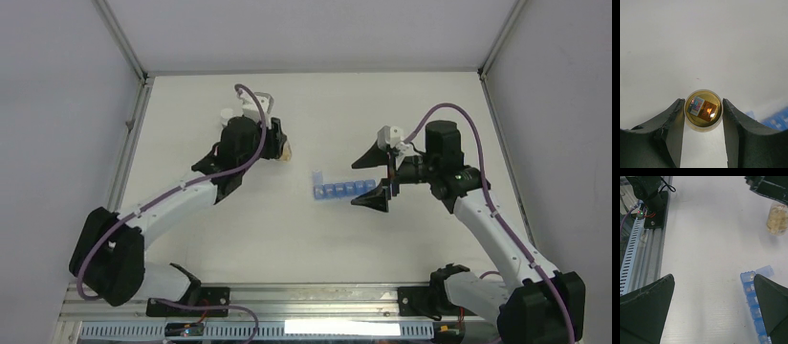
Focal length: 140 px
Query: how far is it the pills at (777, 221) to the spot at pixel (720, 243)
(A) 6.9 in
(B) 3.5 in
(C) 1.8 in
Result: (A) 6.9 in
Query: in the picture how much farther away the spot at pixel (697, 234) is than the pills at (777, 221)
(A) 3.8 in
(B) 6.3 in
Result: (B) 6.3 in
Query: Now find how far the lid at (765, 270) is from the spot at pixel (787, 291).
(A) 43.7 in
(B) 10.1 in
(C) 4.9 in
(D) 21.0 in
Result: (B) 10.1 in
